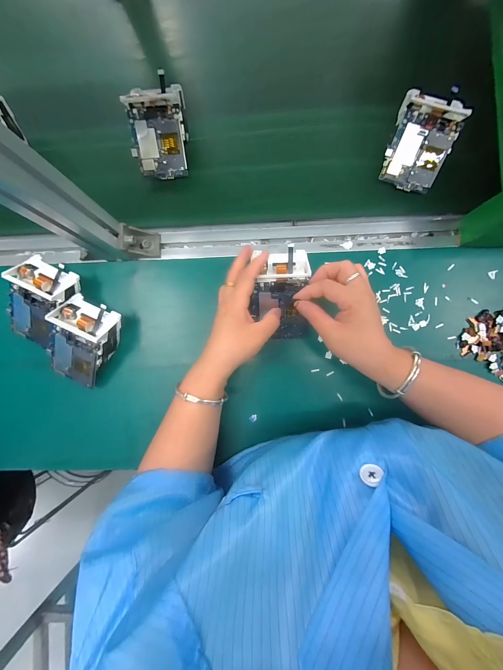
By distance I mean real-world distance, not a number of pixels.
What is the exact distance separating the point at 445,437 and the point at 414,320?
174 mm

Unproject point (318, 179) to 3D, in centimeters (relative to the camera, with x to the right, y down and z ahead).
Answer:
(11.0, -25.7, 43.2)

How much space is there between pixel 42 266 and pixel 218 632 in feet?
1.38

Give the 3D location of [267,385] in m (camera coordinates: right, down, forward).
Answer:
(0.029, 0.092, 0.476)

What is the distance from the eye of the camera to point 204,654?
0.15m

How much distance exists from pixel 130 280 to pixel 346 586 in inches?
15.65

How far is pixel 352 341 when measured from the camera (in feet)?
0.88

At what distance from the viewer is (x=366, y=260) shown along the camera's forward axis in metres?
0.37

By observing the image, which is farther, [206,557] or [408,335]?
[408,335]

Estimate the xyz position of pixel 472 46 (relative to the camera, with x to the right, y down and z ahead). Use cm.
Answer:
(31.4, -41.0, 37.1)

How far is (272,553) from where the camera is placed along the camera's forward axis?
186 millimetres

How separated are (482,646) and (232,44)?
79.3 centimetres

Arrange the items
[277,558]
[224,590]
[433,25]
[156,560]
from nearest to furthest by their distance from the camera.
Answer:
[224,590], [277,558], [156,560], [433,25]

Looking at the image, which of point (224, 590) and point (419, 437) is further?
point (419, 437)

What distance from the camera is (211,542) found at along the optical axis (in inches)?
6.95

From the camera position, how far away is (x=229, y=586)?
165mm

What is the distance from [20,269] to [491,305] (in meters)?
0.63

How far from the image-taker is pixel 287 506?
211 millimetres

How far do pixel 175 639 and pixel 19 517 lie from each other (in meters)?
0.79

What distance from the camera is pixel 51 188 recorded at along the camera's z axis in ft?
0.78

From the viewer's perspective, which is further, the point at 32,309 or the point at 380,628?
the point at 32,309

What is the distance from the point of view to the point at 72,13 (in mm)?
410

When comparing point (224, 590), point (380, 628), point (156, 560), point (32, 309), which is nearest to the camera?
point (380, 628)
